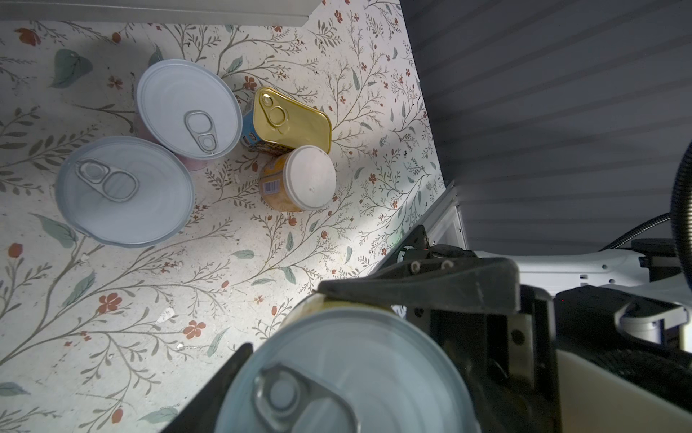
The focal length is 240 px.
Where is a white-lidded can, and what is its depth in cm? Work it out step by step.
Location: (188, 109)
Opposite edges: (160, 143), (217, 76)
Size in pixels = √((217 − 160)² + (143 − 76)²) = 88 px
True size ≈ 7.4 cm
Depth = focal length × true size / size in pixels = 240 × 7.4 / 88 = 20.2 cm
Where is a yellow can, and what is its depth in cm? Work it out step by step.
Location: (284, 125)
Opposite edges: (248, 112), (329, 151)
Size in pixels = √((329 − 248)² + (151 − 112)²) = 90 px
True size ≈ 10.2 cm
Depth = focal length × true size / size in pixels = 240 × 10.2 / 90 = 27.2 cm
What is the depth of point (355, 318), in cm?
6.9
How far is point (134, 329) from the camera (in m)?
0.218
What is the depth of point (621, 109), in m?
0.426
